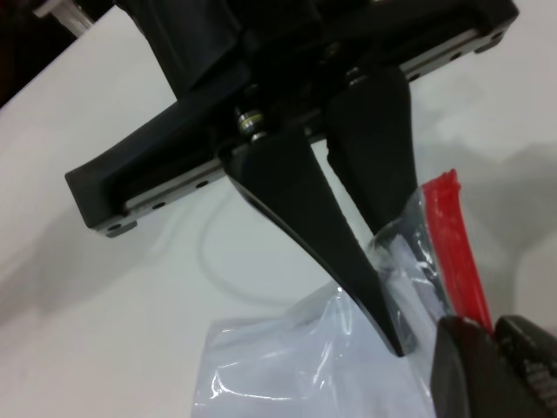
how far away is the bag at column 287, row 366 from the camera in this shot About 263 mm
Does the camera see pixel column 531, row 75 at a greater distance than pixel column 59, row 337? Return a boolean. False
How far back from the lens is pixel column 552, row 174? About 239 mm
